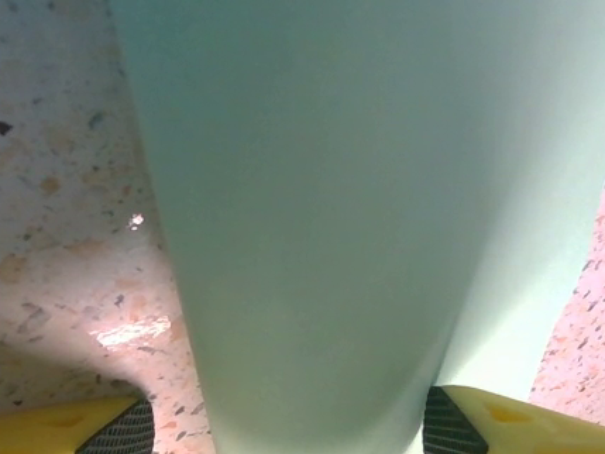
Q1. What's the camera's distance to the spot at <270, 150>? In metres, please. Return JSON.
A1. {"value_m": 0.069}

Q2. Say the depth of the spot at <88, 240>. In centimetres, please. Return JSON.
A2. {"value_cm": 6.7}

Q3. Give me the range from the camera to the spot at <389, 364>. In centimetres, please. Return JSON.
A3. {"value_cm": 10.5}

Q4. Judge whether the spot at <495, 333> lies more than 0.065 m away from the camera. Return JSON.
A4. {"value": true}

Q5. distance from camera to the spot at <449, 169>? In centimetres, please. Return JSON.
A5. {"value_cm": 8.4}

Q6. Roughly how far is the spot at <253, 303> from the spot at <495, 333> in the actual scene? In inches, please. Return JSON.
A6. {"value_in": 2.5}

